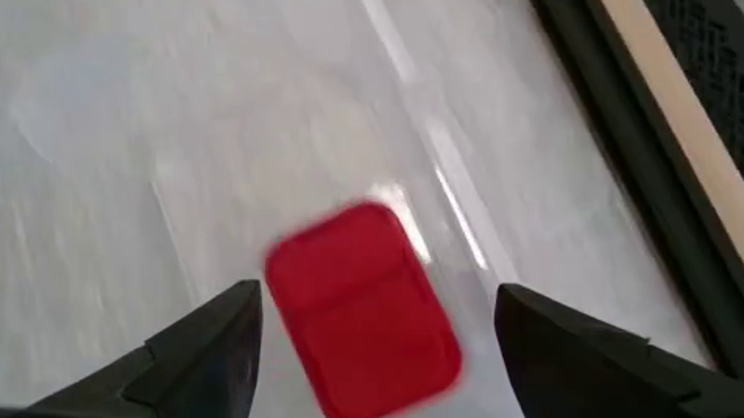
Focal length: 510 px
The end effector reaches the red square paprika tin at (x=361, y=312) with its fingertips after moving 0.3 centimeters left, 2.5 centimeters down and 3.8 centimeters forward.
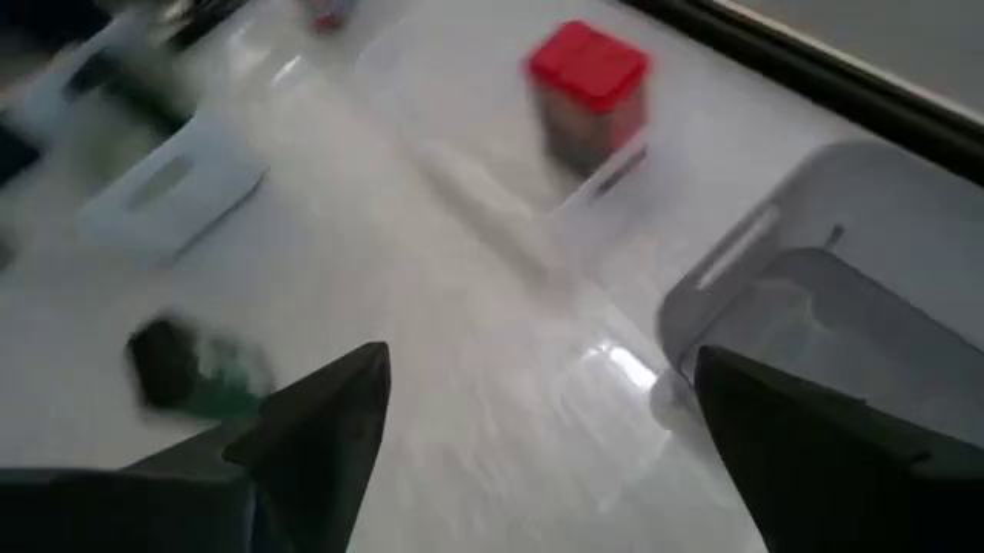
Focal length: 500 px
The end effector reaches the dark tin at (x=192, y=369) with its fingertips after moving 17.7 centimeters left, 8.4 centimeters down and 13.8 centimeters forward.
